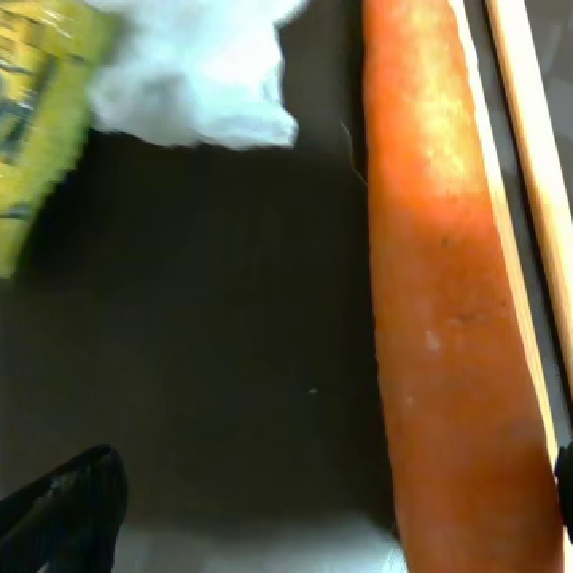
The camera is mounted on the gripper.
Which way should the carrot slide to get farther from the centre of the photo, right or left?
A. left
B. right
B.

With col = 1 - int(2 * x / width), which index would the carrot get, column 1 or column 0?
A. column 0
B. column 1
A.

